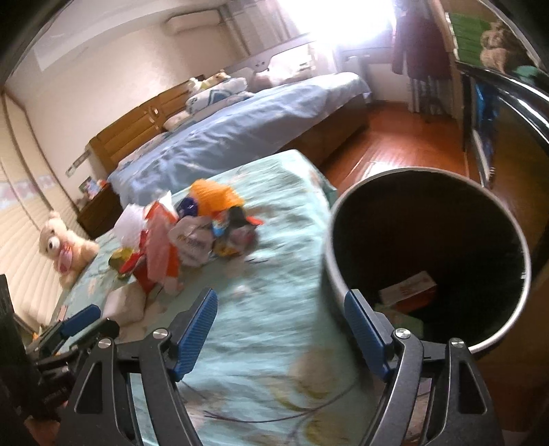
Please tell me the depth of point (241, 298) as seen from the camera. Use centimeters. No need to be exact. About 20 cm.
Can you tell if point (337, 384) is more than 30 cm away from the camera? No.
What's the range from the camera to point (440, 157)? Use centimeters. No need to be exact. Depth: 101 cm.
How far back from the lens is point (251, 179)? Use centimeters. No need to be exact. Somewhere near 37 cm.
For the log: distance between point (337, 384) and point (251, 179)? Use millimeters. 338 mm
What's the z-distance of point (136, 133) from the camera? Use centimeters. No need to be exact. Somewhere near 189 cm.
